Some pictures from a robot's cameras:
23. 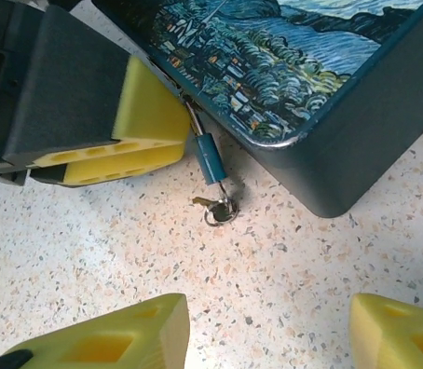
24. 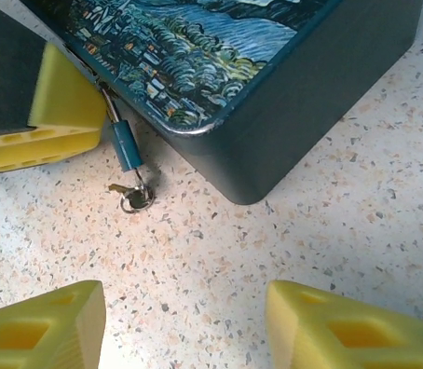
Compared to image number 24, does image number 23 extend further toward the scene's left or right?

left

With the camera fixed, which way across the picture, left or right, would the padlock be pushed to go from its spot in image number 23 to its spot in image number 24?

left

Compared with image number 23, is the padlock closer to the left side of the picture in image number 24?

yes

